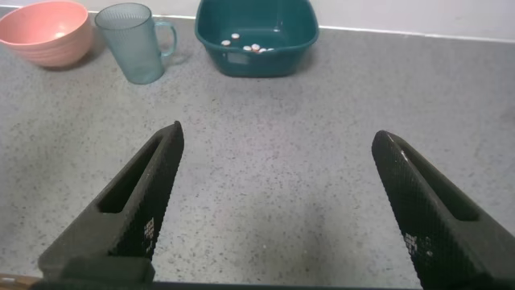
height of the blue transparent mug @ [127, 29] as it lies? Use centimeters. It's 10.9 cm tall.
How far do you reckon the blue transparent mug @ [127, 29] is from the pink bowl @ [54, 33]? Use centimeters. That's roughly 25.5 cm.
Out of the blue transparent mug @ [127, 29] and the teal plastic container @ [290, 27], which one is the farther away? The teal plastic container is the farther one.
